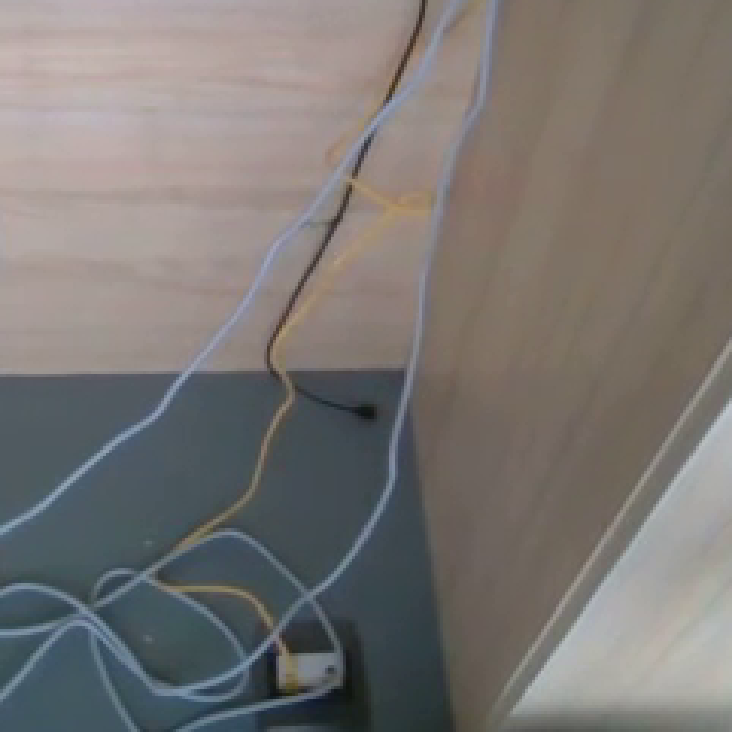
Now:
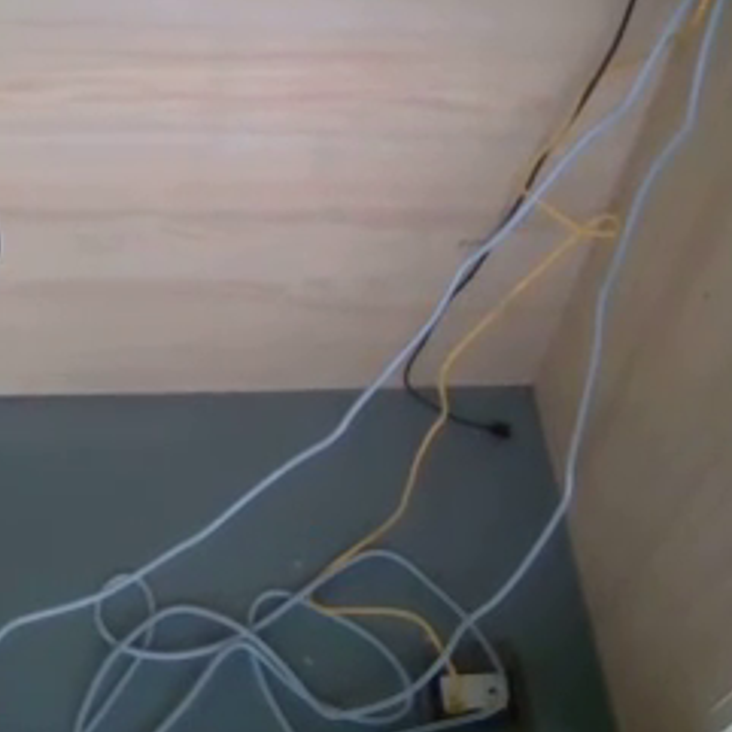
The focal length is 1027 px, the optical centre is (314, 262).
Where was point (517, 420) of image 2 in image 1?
[383, 402]
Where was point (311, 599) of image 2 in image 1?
[155, 578]
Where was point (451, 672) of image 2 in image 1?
[282, 650]
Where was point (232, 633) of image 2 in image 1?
[71, 610]
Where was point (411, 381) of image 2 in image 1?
[273, 362]
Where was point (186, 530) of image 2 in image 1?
[40, 507]
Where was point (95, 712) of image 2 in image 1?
out of view
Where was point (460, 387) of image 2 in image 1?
[329, 370]
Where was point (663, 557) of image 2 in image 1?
[479, 536]
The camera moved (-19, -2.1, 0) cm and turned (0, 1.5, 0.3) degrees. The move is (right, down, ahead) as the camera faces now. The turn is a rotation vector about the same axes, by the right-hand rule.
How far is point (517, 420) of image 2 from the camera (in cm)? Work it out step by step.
Same point in image 1: (383, 402)
Lens distortion: small
With the camera's turn undone = (383, 402) rotated by (0, -1.5, -0.3) degrees = (357, 402)
Shift in x = 357 - 517 = -160 px
Pixels from centre = 357 - 314 = 43 px
Depth = (focal length * move right - pixels from centre * move ahead) / shift = (1027 * (-19) - 43 * 0) / (-160) = (-19513 - 0) / (-160) = -19513 / (-160) = 122.0 cm
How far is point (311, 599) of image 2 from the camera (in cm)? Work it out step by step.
Same point in image 1: (155, 578)
Lens distortion: small
With the camera's turn undone = (155, 578) rotated by (0, -1.5, -0.3) degrees = (129, 580)
Shift in x = 129 - 311 = -182 px
Pixels from centre = 129 - 314 = -185 px
Depth = (focal length * move right - pixels from centre * move ahead) / shift = (1027 * (-19) - (-185) * 0) / (-182) = (-19513 - 0) / (-182) = -19513 / (-182) = 107.2 cm
